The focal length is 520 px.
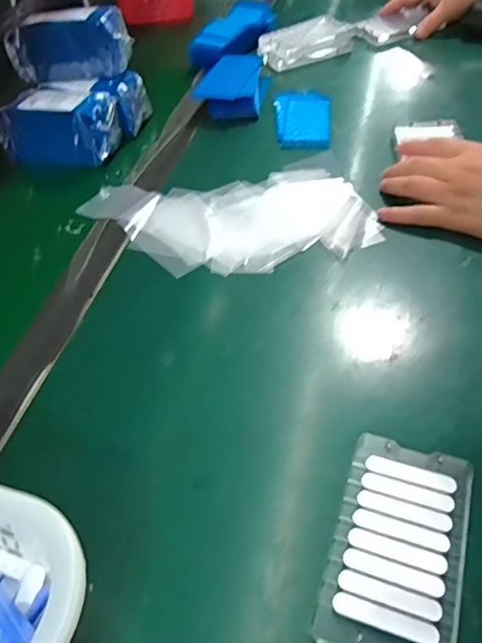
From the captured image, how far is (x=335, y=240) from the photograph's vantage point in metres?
0.474

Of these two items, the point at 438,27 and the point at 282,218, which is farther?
the point at 438,27

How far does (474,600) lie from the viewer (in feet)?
0.879

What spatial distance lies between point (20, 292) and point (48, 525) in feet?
0.989

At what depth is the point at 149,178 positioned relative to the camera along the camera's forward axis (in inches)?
22.24

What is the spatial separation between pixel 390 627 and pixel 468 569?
5.7cm

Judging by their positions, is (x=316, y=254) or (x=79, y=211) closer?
(x=316, y=254)

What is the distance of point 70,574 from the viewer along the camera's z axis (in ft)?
0.705

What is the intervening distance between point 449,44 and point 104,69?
1.577 ft

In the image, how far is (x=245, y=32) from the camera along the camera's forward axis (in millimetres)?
735

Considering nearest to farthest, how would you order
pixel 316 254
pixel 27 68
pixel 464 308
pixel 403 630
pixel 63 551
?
1. pixel 63 551
2. pixel 403 630
3. pixel 464 308
4. pixel 316 254
5. pixel 27 68

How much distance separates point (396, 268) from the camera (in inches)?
17.73

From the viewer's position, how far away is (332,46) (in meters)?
0.755

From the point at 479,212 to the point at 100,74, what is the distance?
1.444 ft

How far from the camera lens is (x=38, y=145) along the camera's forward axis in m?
0.603

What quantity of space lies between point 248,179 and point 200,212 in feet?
0.244

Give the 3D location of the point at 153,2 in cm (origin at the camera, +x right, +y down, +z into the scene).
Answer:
(-14.3, -51.7, 87.2)

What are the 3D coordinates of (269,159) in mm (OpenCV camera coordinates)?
(30, -176, 580)

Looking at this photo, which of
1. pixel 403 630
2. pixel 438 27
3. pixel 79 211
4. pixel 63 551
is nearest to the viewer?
pixel 63 551

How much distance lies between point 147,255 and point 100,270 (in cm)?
4.5

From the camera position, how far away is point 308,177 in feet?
1.769

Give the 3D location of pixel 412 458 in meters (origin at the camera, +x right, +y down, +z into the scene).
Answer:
(0.104, 0.084, 0.316)

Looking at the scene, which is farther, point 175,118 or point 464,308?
point 175,118
